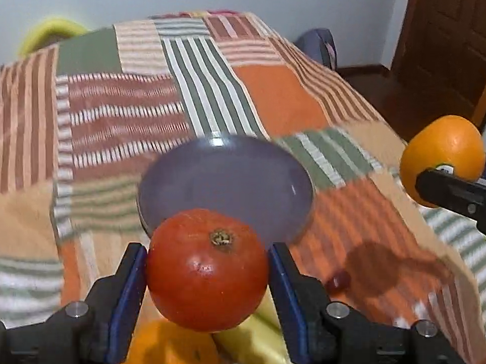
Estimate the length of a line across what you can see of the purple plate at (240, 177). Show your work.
True span: about 19.2 cm
Edge pixels: (141, 179), (312, 196)
Apparent span = sqrt((312 - 141)^2 + (196 - 179)^2) = 172 px
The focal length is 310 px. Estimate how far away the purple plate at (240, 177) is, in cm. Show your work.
Distance = focal length * true span / apparent span = 310 * 19.2 / 172 = 34.6 cm
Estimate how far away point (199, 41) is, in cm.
57.3
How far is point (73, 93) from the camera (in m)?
0.428
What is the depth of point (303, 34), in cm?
142.1
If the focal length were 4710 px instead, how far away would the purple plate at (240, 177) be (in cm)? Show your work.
Distance = focal length * true span / apparent span = 4710 * 19.2 / 172 = 525.8 cm
